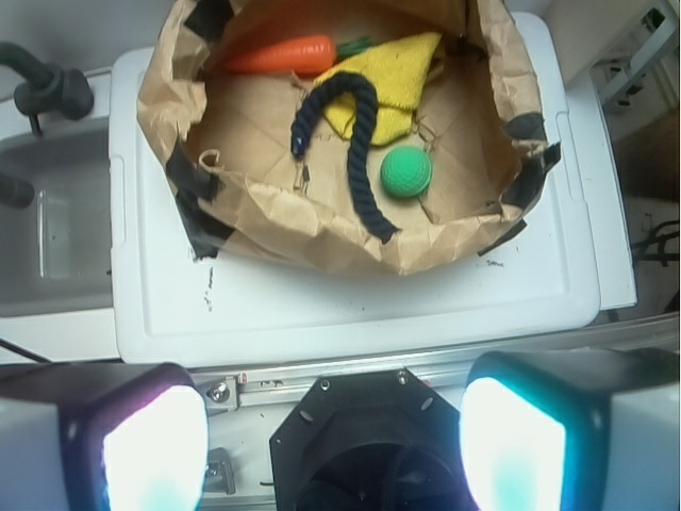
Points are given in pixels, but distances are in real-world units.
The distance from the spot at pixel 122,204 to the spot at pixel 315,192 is 7 inches.
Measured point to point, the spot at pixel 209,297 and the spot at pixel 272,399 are 4 inches apart.
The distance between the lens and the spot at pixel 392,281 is 11 inches.
